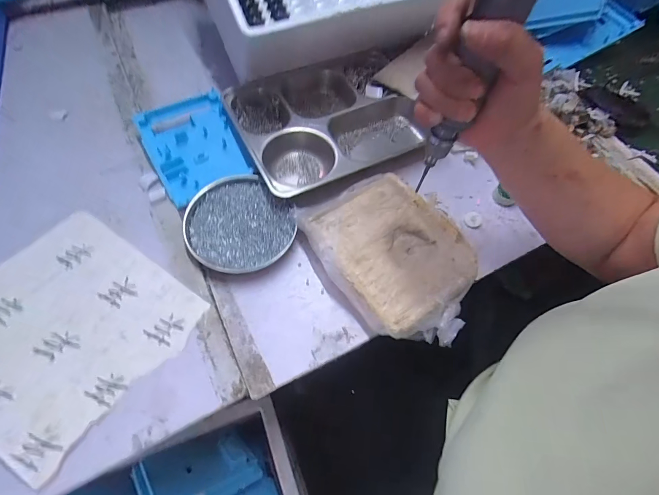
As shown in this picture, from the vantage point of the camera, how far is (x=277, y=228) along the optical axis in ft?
1.395

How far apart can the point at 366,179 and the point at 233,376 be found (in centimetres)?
29.0

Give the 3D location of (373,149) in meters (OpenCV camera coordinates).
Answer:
(0.068, -0.153, 0.515)

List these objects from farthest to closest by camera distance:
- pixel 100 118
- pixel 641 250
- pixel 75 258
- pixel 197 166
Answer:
1. pixel 100 118
2. pixel 197 166
3. pixel 75 258
4. pixel 641 250

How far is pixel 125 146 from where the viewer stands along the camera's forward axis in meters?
0.478

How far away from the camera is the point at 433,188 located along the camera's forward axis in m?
0.472

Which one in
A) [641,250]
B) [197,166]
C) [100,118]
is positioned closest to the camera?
[641,250]

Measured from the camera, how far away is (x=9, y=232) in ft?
1.330

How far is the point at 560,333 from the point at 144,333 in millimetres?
397

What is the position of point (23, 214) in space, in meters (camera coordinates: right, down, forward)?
(-0.388, -0.042, 0.419)

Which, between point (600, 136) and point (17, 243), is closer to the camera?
point (17, 243)

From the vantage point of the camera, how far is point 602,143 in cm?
52.4

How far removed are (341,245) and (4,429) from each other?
37.1 cm

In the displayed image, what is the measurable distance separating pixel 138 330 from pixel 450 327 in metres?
0.336

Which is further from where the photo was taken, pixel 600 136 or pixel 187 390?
pixel 600 136

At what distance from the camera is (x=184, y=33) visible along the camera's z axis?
59.7 cm

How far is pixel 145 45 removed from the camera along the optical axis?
0.573m

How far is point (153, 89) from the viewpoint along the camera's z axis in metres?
0.541

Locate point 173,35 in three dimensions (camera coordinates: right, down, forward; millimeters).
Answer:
(-276, -375, 585)

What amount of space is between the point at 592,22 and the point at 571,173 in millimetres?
541

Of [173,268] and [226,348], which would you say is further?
[173,268]

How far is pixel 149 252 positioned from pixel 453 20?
0.386 metres

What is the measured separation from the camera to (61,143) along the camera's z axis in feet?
1.520
